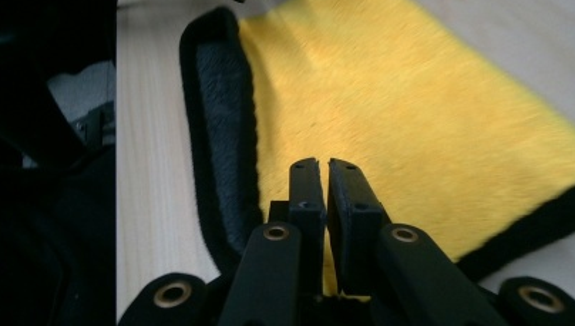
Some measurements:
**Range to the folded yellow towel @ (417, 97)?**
0.15 m

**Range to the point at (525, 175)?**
0.10 m

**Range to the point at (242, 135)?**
0.15 m

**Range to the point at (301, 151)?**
0.15 m

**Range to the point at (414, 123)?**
0.13 m

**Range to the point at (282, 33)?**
0.20 m

